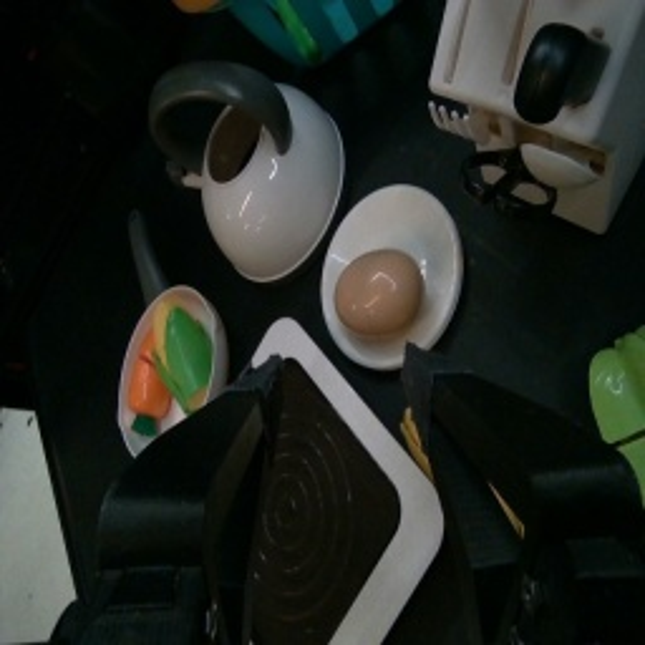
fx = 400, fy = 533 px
Prompt: Estimate how far from the lens pixel <348, 61> is.
Response: 34.3 centimeters

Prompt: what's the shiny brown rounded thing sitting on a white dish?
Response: an egg

Prompt: The white kettle located at <265, 177> nearer to the lens than the spot located at <316, 517>? (Y/N)
Response: N

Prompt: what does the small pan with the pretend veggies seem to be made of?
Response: plastic

Prompt: From the camera, how far is pixel <162, 326>?
Response: 32.6 centimeters

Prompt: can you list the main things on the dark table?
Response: kettle, egg on a plate, pan of toy vegetables, toy cooktop, white toy appliance or rack

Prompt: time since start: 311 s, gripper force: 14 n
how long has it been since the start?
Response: 311 s

